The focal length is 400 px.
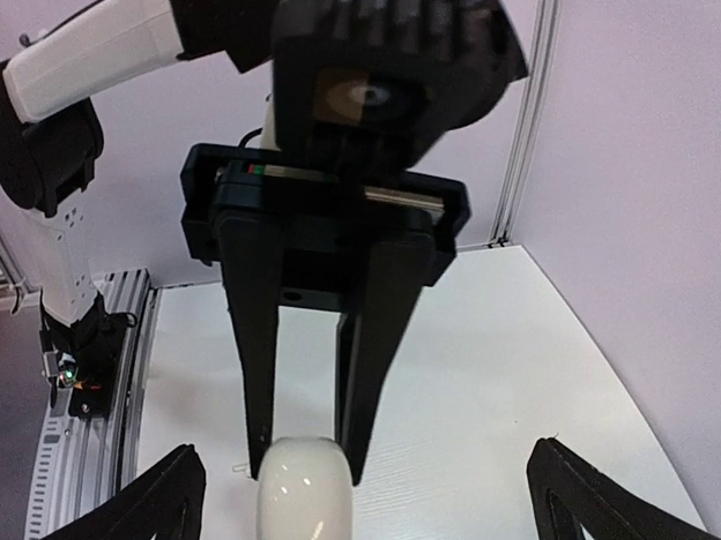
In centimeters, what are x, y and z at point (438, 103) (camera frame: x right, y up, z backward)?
(1.4, 2.9, -6.4)

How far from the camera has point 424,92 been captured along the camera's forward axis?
62 mm

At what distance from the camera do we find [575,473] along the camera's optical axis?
2.76 inches

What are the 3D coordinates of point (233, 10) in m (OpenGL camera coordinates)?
(-0.056, 0.114, -0.142)

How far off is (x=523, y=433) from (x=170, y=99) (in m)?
0.685

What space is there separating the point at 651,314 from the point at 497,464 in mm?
299

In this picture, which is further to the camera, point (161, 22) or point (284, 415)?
point (284, 415)

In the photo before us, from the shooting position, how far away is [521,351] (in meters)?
0.558

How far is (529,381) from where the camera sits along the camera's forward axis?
517 mm

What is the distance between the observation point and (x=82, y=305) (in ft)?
1.312

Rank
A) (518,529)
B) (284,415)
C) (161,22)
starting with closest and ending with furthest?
(161,22)
(518,529)
(284,415)

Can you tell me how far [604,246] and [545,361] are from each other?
0.659 ft

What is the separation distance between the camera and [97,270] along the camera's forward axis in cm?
66.3

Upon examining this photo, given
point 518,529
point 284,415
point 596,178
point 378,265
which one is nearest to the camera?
point 378,265

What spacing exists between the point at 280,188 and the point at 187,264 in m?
0.660

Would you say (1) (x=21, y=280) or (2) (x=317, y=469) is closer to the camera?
(2) (x=317, y=469)

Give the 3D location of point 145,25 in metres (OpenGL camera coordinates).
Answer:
(-0.112, 0.126, -0.156)

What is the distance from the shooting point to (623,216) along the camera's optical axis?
0.481 metres

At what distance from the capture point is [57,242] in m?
0.307

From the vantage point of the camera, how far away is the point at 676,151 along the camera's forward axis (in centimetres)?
36.6

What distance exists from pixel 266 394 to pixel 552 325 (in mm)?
606

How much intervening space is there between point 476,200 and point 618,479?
1.849 feet

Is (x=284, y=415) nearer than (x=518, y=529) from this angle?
No
